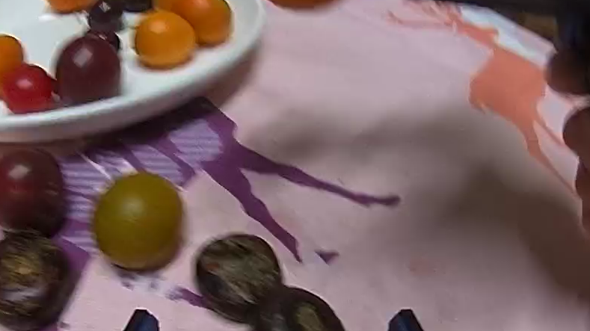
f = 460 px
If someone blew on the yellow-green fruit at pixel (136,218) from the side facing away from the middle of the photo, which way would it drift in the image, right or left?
Right
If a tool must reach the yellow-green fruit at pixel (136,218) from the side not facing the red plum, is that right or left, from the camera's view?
Right
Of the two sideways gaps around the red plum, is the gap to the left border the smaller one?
Yes
